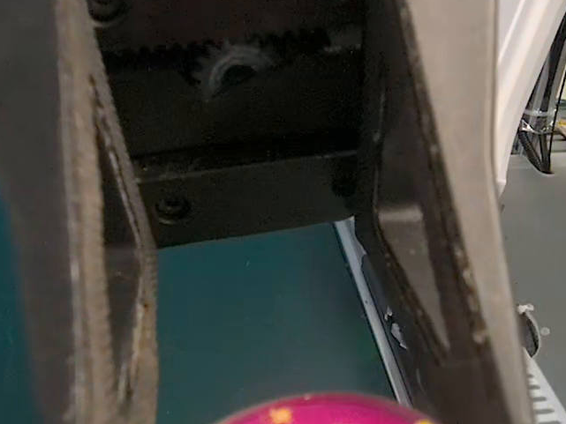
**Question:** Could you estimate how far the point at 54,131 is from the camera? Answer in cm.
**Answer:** Looks like 7.3 cm.

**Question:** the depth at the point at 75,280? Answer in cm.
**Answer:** The camera is 6.7 cm from the point at 75,280.

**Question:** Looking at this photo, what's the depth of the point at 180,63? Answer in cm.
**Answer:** 11.1 cm or so.

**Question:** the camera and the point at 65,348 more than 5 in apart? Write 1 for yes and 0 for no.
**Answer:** 0

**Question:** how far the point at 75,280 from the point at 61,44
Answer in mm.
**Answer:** About 30 mm, straight-line.

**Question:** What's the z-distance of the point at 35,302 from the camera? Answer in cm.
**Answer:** Close to 6.7 cm.

